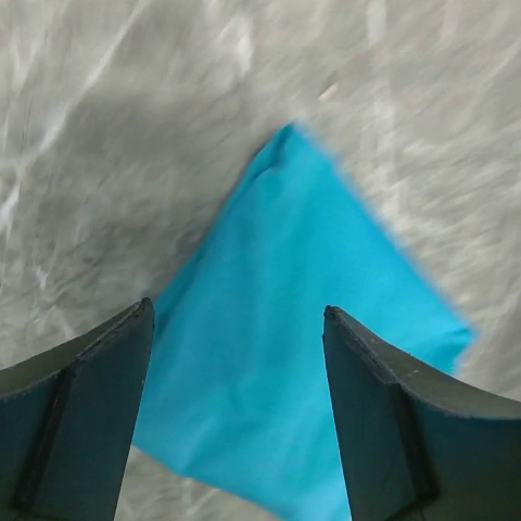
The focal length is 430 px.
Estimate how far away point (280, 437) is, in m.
0.265
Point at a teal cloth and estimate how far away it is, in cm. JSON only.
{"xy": [236, 415], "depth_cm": 24.6}
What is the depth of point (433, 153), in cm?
31.5
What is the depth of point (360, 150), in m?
0.279
